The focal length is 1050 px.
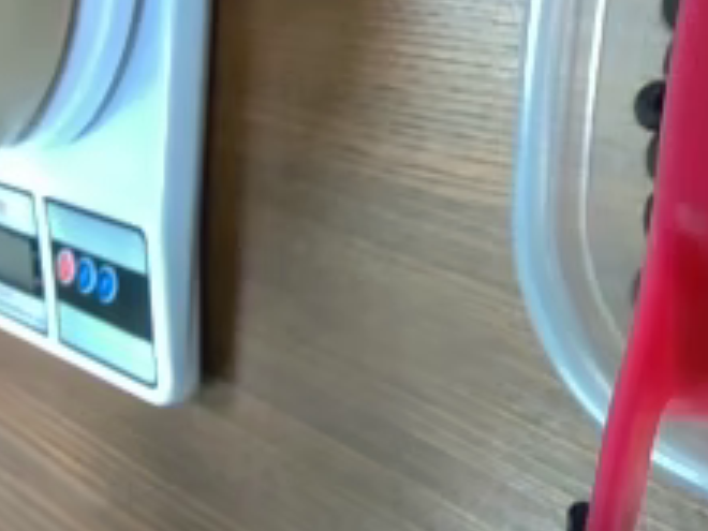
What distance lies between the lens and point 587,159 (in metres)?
0.166

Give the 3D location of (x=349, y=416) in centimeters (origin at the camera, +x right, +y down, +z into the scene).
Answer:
(0.0, 4.5, 32.4)

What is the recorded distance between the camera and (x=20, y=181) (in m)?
0.412

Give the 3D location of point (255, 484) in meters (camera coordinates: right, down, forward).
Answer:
(-0.030, 0.073, 0.364)

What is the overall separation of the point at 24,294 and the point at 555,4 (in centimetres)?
31.0

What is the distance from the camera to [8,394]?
1.619ft

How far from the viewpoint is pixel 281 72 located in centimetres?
33.3

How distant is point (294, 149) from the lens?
13.04 inches

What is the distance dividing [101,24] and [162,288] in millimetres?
84

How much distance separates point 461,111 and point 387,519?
0.405 ft

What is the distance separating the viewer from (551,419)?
26.4 cm

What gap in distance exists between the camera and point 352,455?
0.325 metres

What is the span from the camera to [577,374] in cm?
16.4

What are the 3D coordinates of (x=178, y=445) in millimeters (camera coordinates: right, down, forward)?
(-59, 64, 395)

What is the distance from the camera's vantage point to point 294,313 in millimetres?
339

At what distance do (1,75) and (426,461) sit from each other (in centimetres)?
16.3
